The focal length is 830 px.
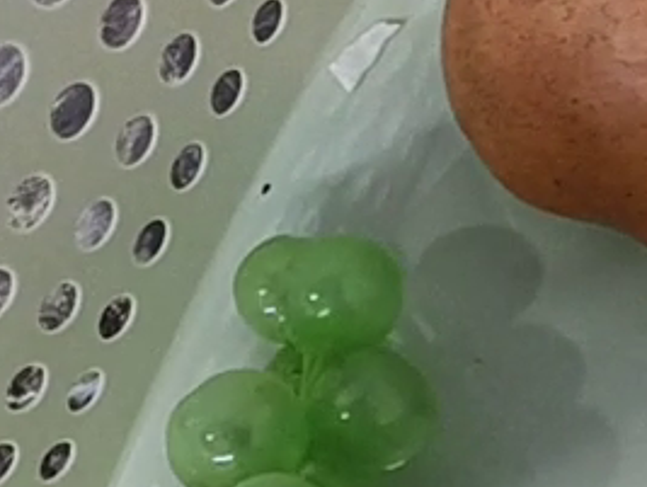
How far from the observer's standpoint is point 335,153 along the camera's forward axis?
15.9 cm

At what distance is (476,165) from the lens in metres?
0.148

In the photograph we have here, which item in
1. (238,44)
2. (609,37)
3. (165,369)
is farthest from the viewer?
(165,369)

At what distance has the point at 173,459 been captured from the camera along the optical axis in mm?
119

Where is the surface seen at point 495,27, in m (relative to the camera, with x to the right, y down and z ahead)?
(0.022, -0.029, 0.108)

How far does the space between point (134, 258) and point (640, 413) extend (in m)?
0.091

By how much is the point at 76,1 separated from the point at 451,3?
5.3 centimetres

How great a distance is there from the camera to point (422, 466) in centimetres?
14.2

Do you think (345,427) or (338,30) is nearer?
(345,427)

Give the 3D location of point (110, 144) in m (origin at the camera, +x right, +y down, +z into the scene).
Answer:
(-0.034, -0.016, 0.129)

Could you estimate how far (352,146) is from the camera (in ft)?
0.518

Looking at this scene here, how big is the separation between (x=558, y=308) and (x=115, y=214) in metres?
0.077

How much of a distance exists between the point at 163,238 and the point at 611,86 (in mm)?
85

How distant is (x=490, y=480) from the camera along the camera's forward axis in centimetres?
13.7

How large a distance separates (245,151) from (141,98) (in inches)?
1.26

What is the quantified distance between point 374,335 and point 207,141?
0.049m

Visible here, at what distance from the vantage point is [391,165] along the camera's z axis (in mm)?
154

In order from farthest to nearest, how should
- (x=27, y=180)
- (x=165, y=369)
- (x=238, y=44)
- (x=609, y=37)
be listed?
(x=165, y=369)
(x=238, y=44)
(x=27, y=180)
(x=609, y=37)

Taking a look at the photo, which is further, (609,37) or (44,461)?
(44,461)

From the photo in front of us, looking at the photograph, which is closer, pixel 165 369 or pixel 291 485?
pixel 291 485

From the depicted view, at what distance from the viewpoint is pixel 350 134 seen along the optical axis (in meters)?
0.159

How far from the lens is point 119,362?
15.3 centimetres

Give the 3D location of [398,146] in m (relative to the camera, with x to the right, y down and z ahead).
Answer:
(0.014, -0.018, 0.154)
